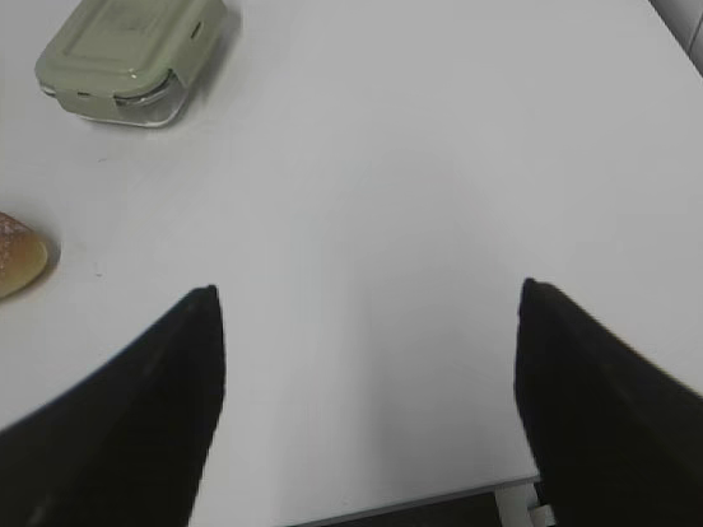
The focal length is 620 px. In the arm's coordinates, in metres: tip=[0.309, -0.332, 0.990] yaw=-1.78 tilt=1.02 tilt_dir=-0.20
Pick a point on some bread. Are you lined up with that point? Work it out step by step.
Bread: pixel (5, 253)
Where the gripper would land if lowered vertically: (368, 506)
Gap right in the picture ≈ -0.208 m
Gap up in the picture ≈ 0.135 m
Picture right, in the arm's axes = (cos(yaw), sin(yaw)) = (cos(-1.78), sin(-1.78)) = (-0.208, -0.978)
Picture up, in the arm's axes = (-sin(yaw), cos(yaw)) = (0.978, -0.208)
Move = gap right × picture right + gap up × picture up = -0.208 × (-0.208, -0.978) + 0.135 × (0.978, -0.208) = (0.175, 0.175) m
Target = tip + move = (0.309, -0.332) + (0.175, 0.175) = (0.484, -0.157) m
Distance to move = √(0.175² + 0.175²) = 0.247 m
Lined up (within 0.02 m)? 0.247 ≥ 0.02, so no
